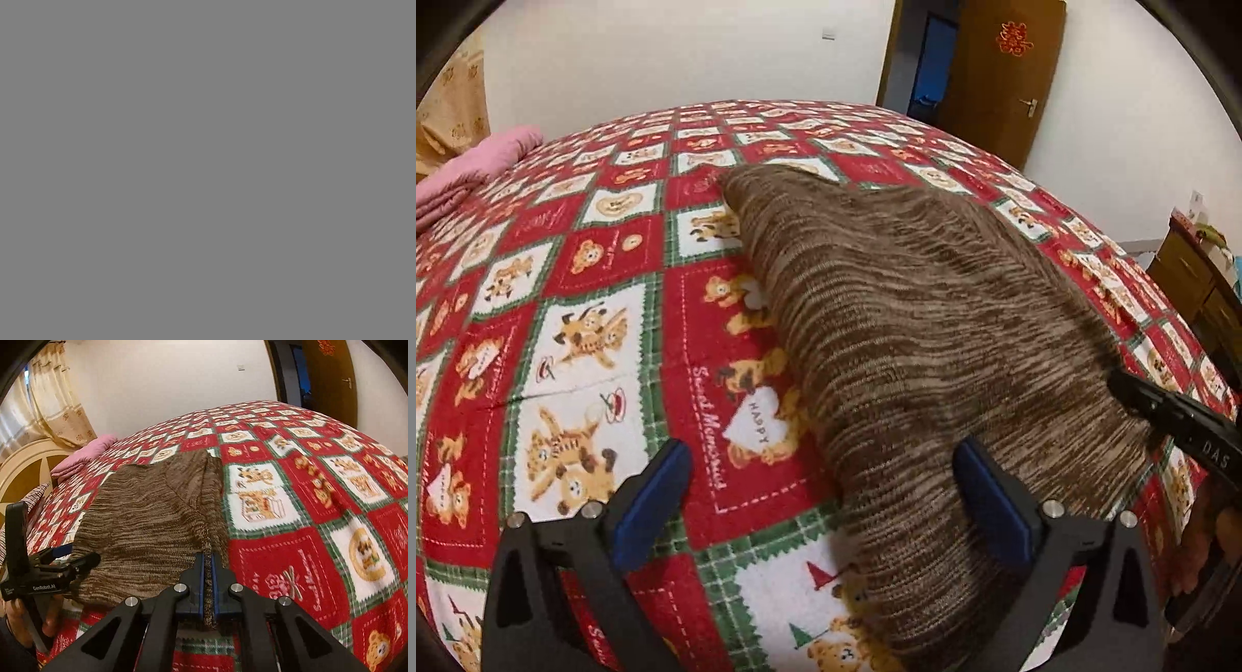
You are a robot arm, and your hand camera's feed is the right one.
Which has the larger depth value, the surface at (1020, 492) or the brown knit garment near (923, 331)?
The brown knit garment near (923, 331).
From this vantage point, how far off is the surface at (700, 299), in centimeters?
17.0 centimeters.
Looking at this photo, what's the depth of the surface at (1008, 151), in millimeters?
1732 millimeters.
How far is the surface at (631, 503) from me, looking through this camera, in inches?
2.7 inches.
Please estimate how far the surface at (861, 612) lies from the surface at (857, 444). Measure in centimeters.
6.5 centimeters.
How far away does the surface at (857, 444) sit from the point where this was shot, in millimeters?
89 millimeters.
